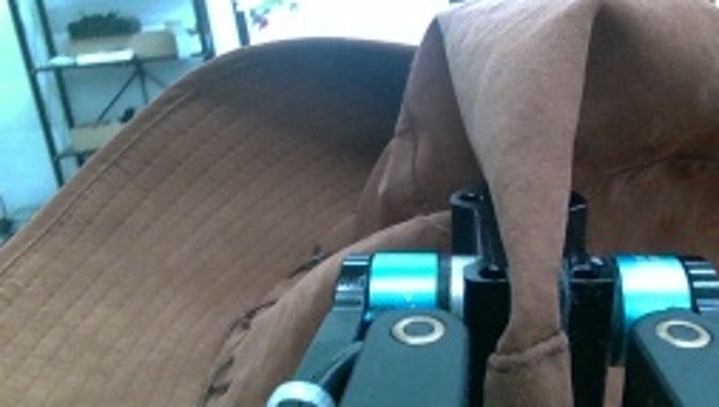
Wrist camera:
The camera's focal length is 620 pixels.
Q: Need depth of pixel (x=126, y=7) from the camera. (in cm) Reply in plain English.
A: Relative to the camera, pixel (x=126, y=7) sits at a depth of 292.9 cm.
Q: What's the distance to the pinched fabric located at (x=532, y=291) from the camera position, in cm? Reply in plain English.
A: The pinched fabric located at (x=532, y=291) is at a depth of 8.2 cm.
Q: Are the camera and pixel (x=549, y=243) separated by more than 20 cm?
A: No.
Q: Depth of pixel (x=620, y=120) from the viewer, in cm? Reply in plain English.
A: The range from the camera to pixel (x=620, y=120) is 13.7 cm.
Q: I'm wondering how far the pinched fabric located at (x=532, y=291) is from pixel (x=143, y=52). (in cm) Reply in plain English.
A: Pixel (x=143, y=52) and the pinched fabric located at (x=532, y=291) sit about 291.7 cm from each other.
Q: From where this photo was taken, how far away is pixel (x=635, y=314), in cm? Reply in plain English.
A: In this image, the depth of pixel (x=635, y=314) is roughly 8.0 cm.
